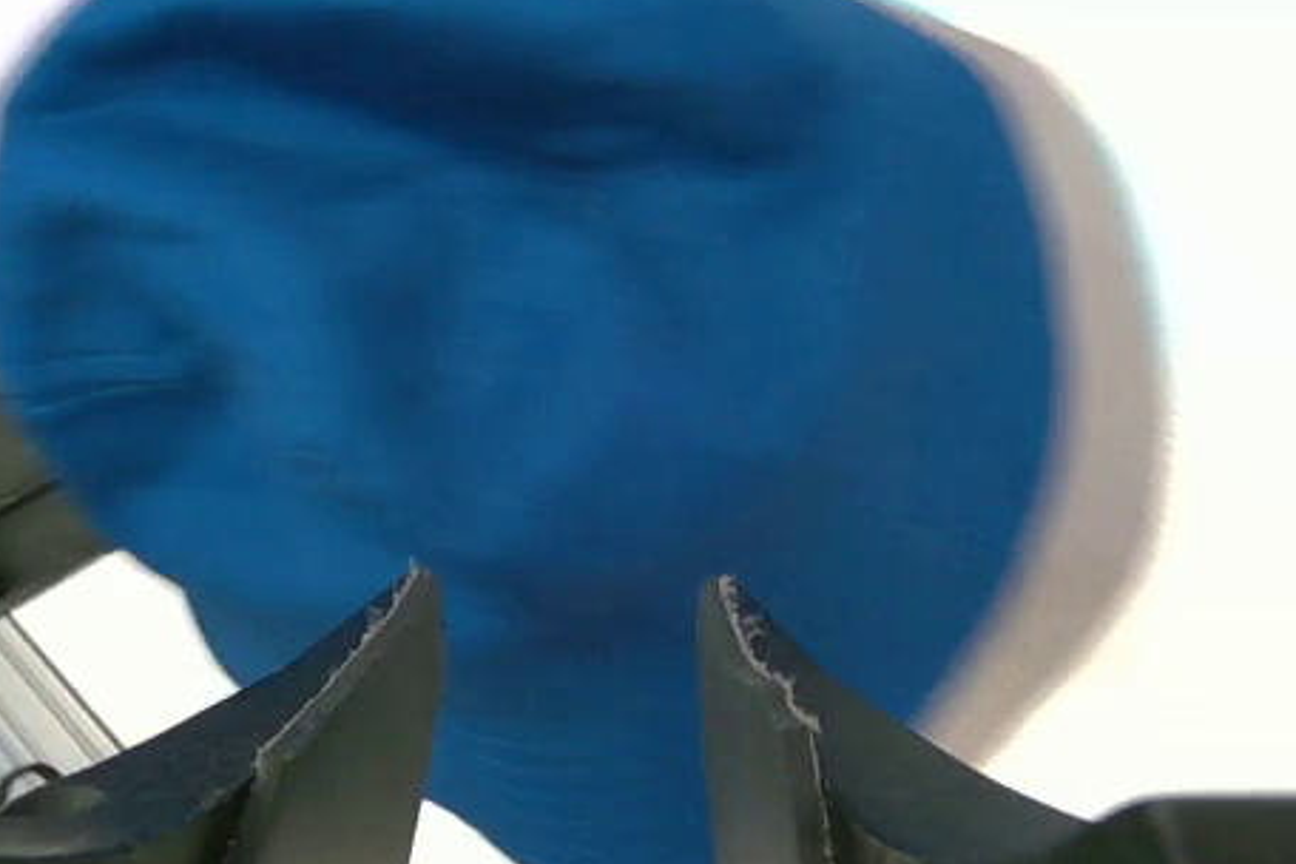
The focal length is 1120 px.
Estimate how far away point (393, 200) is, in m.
0.175
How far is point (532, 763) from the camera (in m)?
0.225
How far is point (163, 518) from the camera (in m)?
0.210
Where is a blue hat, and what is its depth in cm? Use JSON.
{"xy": [473, 220], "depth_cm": 18.1}
